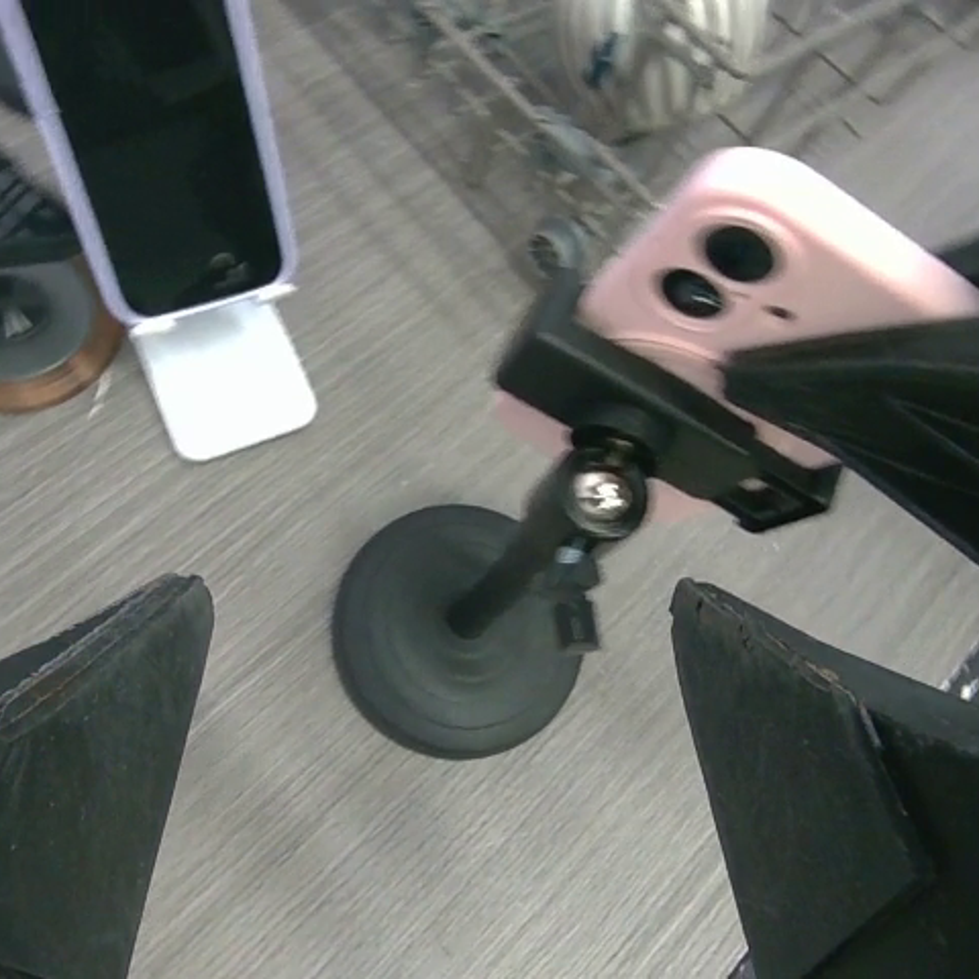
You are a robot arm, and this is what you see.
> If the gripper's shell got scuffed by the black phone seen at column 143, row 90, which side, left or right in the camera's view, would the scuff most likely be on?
left
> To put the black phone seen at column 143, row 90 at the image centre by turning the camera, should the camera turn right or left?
left
